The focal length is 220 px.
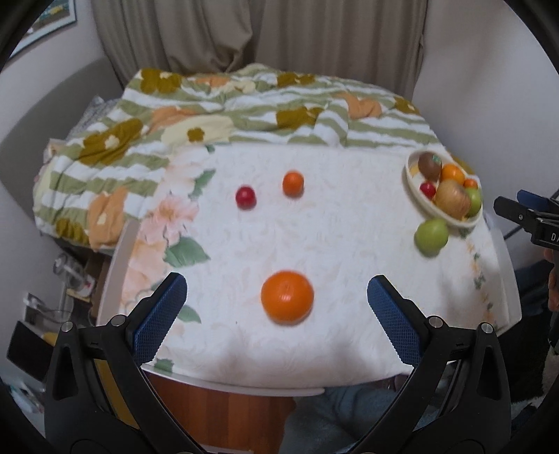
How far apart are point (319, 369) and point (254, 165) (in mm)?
329

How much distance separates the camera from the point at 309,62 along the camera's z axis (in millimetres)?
1158

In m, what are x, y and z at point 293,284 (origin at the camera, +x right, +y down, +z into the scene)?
(0.016, 0.072, 0.211)

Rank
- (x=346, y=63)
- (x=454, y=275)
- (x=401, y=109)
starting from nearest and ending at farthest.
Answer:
(x=454, y=275) → (x=401, y=109) → (x=346, y=63)

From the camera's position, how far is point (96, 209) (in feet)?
1.773

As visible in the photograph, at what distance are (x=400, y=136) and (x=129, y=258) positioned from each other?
0.968 metres

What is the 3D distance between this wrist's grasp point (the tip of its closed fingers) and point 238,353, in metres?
0.149

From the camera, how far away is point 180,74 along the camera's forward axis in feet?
3.568

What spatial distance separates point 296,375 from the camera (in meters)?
0.187

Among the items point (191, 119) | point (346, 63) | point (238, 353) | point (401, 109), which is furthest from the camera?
point (346, 63)

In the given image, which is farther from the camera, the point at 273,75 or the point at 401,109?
the point at 273,75

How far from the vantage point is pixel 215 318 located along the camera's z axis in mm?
225

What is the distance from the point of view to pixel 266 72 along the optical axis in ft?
3.405

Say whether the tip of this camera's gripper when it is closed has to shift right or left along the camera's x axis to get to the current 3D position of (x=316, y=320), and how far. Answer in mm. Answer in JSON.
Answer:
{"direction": "right", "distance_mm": 44}

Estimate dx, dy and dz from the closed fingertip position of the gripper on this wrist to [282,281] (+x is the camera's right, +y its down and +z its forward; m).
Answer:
(0.004, 0.035, 0.084)

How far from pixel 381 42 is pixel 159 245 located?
160.1 centimetres

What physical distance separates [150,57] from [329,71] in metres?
1.225

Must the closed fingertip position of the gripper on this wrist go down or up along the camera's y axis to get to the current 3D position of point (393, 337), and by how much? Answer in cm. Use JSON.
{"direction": "down", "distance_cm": 2.0}

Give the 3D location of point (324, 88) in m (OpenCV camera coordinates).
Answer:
(0.239, -0.649, 0.971)

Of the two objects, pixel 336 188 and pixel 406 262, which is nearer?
pixel 406 262

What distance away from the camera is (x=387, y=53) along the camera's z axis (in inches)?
39.95

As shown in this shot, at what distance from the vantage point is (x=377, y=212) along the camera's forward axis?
0.316 m

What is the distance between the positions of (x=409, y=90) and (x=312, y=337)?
5.134 ft

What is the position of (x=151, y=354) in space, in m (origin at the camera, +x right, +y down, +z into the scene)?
(-0.051, 0.056, 0.061)

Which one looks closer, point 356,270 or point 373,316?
point 373,316

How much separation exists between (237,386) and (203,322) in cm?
8.6

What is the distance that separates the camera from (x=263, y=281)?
0.837 feet
